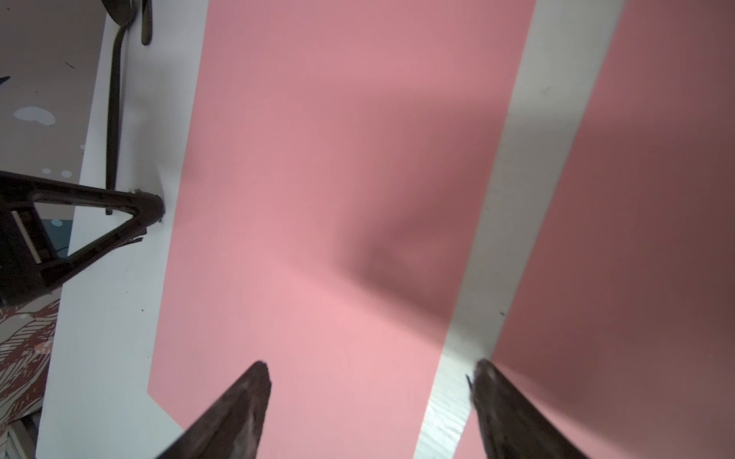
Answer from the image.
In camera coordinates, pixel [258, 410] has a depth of 0.09 m.
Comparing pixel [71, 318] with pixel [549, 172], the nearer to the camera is pixel [549, 172].
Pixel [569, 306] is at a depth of 0.10 m.
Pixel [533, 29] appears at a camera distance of 0.10 m.
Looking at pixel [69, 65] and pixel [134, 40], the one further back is pixel [69, 65].
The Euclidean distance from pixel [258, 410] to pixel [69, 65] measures 0.43 m.
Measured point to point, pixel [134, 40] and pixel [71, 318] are 0.27 m apart.
